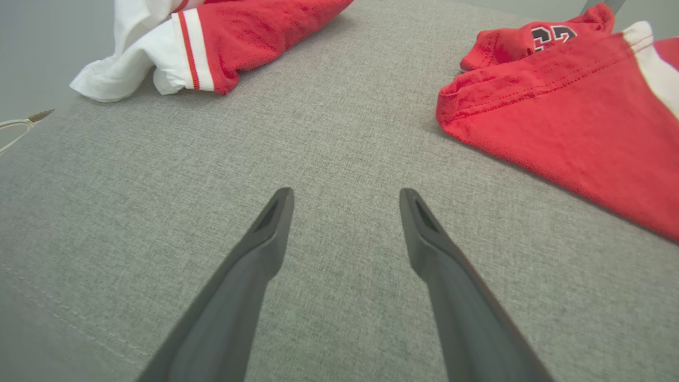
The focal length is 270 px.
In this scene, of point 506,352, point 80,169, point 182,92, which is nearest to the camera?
point 506,352

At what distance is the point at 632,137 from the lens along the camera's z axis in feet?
0.466

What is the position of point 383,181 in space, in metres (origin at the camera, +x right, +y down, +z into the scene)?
(0.024, -0.005, 0.150)

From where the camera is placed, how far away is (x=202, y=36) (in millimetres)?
172

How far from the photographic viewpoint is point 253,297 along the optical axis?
73mm

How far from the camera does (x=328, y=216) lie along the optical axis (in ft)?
0.459

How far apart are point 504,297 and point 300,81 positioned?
183 mm

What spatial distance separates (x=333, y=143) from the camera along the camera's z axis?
164mm

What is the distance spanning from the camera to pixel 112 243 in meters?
0.134

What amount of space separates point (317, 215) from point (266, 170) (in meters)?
0.041

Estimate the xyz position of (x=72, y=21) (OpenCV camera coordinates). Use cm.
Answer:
(-56.3, -35.6, 51.5)

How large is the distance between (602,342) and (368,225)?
0.368 feet

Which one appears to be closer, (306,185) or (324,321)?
(324,321)

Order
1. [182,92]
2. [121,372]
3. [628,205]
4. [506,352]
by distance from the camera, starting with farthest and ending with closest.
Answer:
[182,92], [628,205], [121,372], [506,352]

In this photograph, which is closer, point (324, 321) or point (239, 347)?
point (239, 347)

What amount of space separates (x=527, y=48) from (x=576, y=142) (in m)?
0.072

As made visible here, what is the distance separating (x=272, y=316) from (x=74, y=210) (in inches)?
5.00

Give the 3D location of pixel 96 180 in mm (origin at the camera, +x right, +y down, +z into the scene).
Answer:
(-141, -6, 151)

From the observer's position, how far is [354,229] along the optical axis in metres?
0.137

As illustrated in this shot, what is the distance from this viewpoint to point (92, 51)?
571 mm

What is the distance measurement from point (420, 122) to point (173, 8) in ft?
0.633

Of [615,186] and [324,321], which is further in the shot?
[615,186]

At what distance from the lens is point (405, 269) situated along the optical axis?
0.127 m
